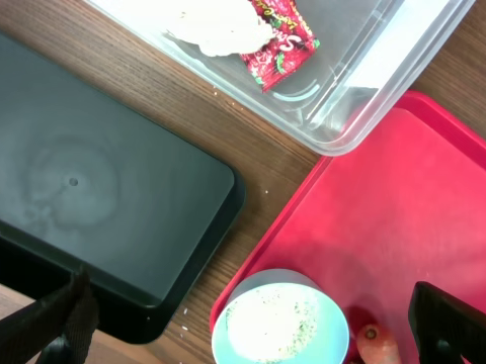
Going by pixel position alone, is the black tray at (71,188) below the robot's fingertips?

no

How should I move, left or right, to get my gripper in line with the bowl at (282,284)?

right

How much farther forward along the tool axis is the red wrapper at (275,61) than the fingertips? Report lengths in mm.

around 200 millimeters

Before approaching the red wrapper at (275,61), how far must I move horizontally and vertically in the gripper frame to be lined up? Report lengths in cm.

right: 1.8 centimeters, up: 4.5 centimeters

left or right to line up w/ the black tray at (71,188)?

left

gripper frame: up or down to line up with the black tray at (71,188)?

down

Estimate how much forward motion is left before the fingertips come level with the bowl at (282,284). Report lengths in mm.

around 145 millimeters

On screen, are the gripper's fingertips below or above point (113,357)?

above

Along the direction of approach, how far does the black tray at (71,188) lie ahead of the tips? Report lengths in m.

around 0.189 meters

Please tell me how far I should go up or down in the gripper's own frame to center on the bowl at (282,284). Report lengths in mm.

down: 131 millimeters

